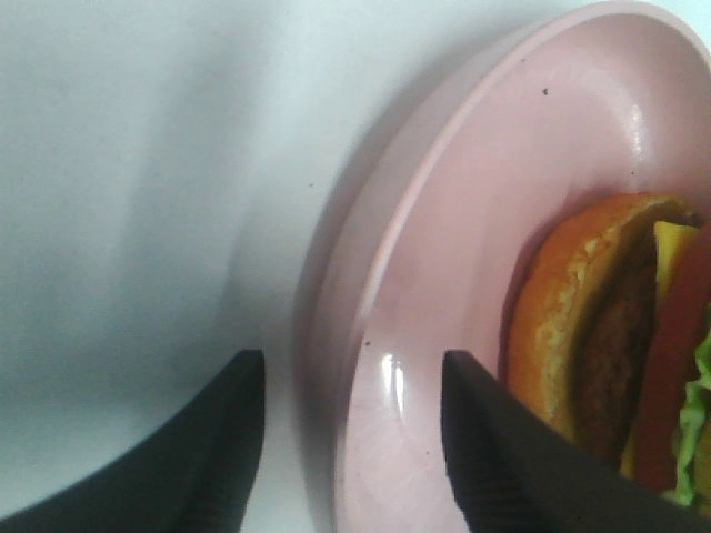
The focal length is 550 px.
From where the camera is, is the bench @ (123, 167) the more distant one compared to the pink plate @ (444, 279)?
No.
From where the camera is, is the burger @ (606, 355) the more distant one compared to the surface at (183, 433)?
Yes.
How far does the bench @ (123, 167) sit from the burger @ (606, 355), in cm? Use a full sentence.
The real-world distance between the burger @ (606, 355) and the bench @ (123, 167) is approximately 14.0 centimeters.
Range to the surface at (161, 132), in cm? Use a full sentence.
The camera is separated from the surface at (161, 132) by 11.0 centimeters.
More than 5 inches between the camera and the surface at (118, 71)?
No.
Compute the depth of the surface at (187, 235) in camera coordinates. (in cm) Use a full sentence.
Looking through the camera, the surface at (187, 235) is about 11.8 centimeters away.
